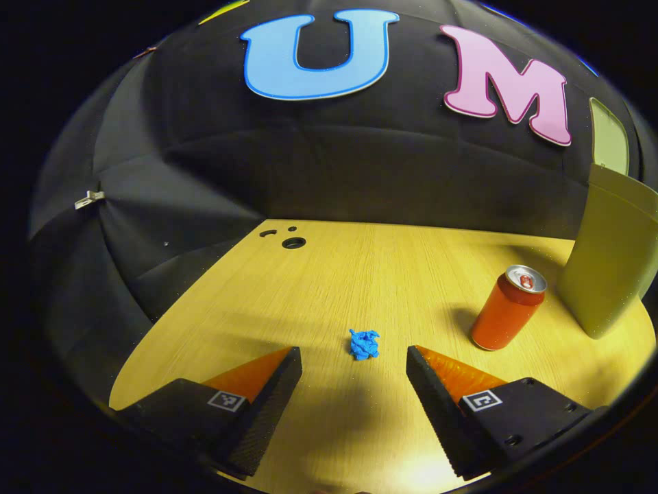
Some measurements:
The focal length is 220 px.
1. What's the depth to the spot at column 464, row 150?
13.7 inches.
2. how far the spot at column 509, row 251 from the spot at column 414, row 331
14.4 inches.
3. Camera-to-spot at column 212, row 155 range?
17.5 inches.
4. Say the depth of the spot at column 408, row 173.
16.4 inches.
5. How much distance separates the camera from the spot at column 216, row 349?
8.8 inches.
